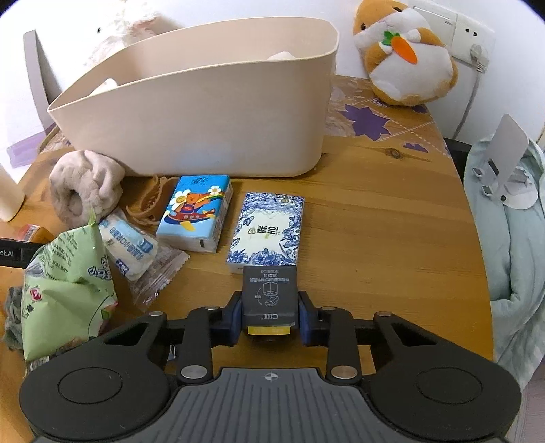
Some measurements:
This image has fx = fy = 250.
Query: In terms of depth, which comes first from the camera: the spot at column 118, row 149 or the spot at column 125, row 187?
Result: The spot at column 118, row 149
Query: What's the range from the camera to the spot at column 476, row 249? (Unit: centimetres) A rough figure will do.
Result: 18cm
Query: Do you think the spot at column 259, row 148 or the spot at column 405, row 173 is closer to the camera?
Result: The spot at column 259, row 148
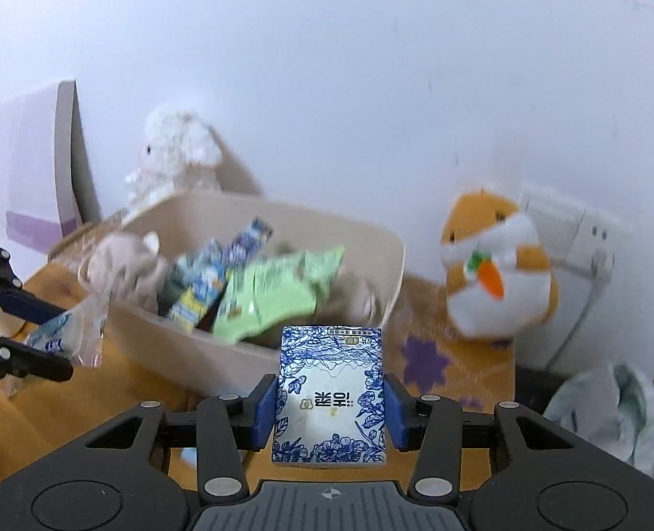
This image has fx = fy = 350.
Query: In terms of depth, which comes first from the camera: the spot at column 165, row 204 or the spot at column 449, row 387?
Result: The spot at column 449, row 387
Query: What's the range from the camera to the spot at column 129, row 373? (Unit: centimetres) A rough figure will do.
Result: 34cm
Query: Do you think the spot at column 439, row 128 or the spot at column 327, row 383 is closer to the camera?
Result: The spot at column 327, row 383
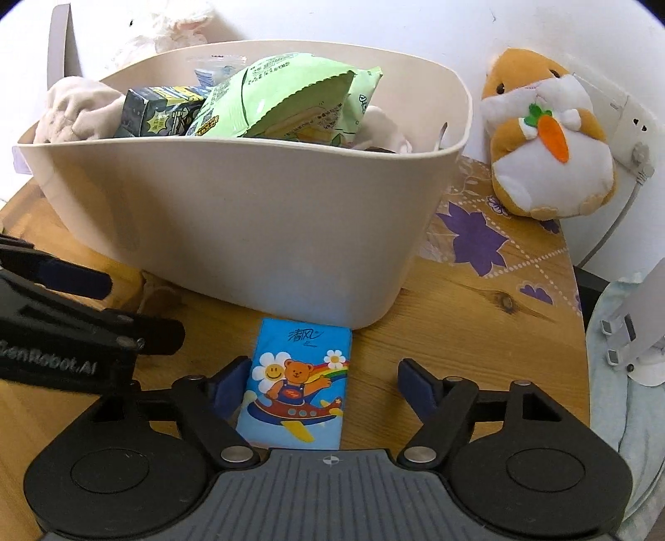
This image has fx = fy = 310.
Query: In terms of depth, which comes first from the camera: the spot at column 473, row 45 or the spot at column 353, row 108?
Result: The spot at column 353, row 108
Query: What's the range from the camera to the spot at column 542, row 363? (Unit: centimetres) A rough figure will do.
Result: 17cm
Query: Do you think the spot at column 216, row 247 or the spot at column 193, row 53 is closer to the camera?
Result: The spot at column 216, row 247
